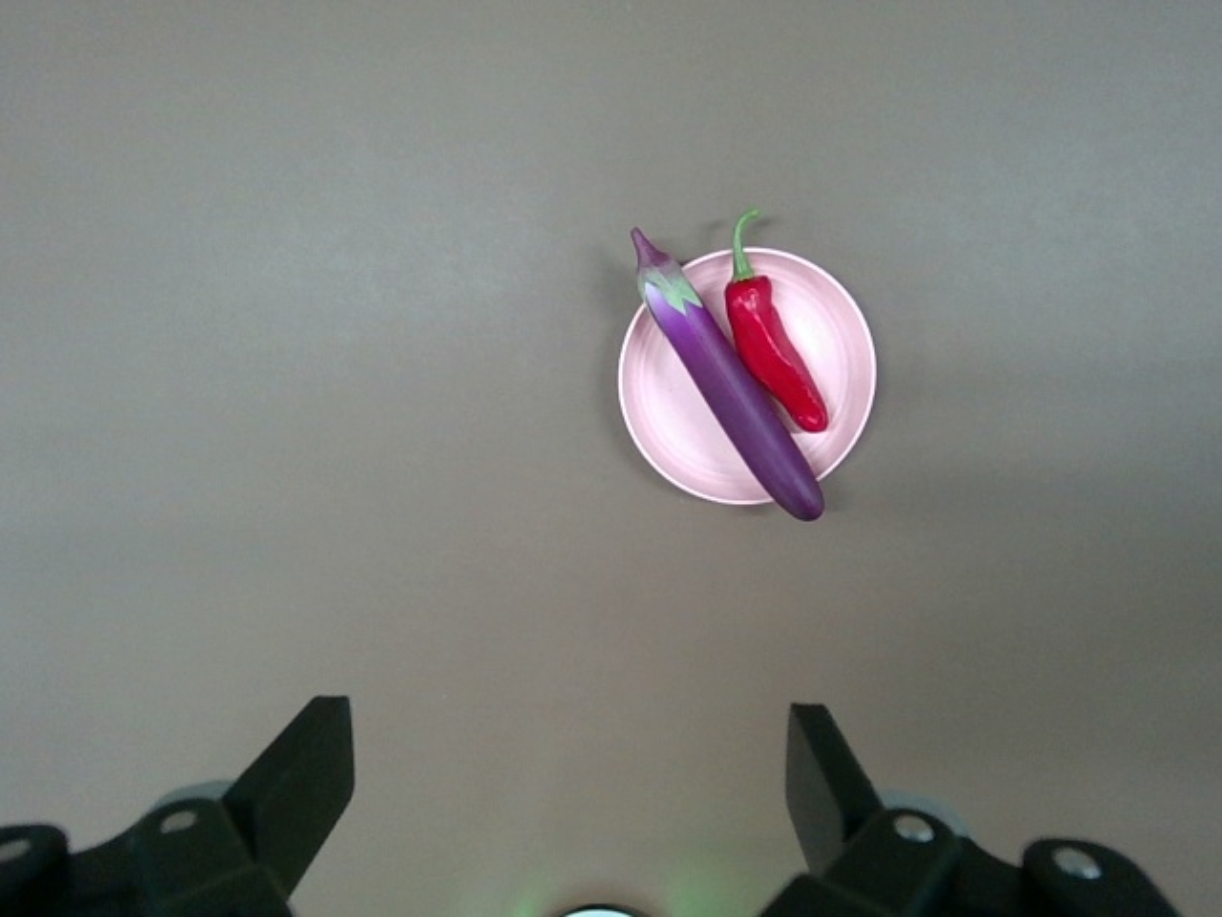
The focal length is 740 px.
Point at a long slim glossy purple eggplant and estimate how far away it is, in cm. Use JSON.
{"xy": [739, 402], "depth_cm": 54.9}
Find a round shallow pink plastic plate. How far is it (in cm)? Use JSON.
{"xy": [673, 425], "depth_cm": 60.4}
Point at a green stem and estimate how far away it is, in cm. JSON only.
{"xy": [745, 272], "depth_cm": 55.2}
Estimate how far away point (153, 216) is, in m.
0.596
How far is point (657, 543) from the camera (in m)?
0.634
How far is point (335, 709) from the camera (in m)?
0.142
